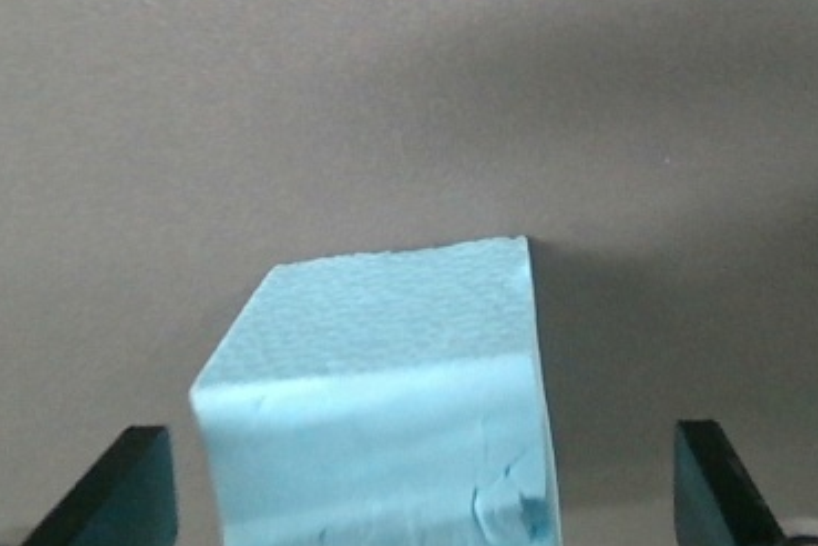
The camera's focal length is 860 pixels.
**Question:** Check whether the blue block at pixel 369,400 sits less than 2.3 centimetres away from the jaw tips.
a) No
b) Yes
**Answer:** a)

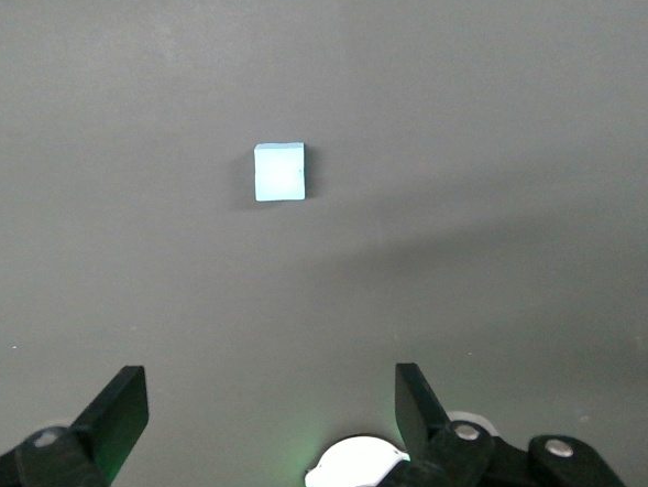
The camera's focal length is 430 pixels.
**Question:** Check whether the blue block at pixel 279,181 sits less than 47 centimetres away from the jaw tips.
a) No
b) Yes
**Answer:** b)

